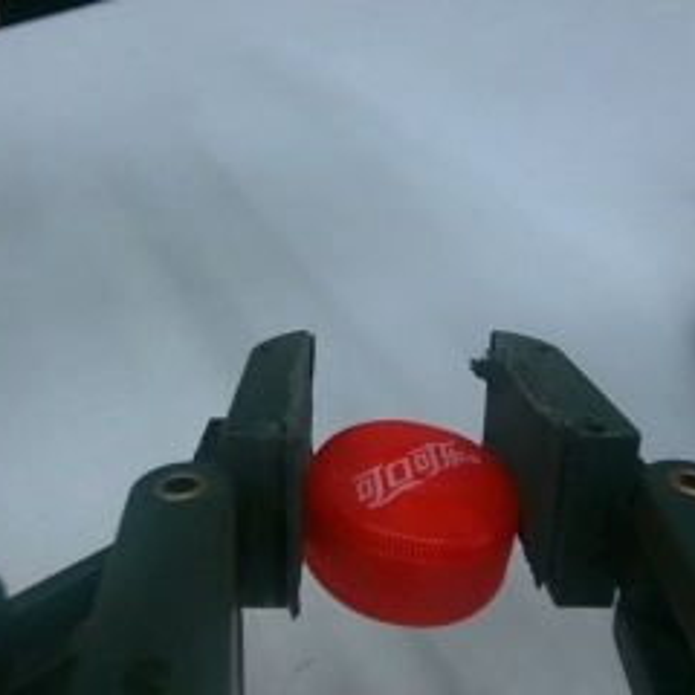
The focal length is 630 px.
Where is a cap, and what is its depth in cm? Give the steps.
Location: (412, 522)
Edges: (411, 421), (411, 626)
Apparent size = 626 - 421 = 205 px
Physical size ≈ 2.7 cm
Distance = focal length * physical size / apparent size = 630 * 2.7 / 205 = 8.3 cm
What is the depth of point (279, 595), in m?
0.08
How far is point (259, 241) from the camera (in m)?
0.22
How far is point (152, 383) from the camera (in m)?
0.18
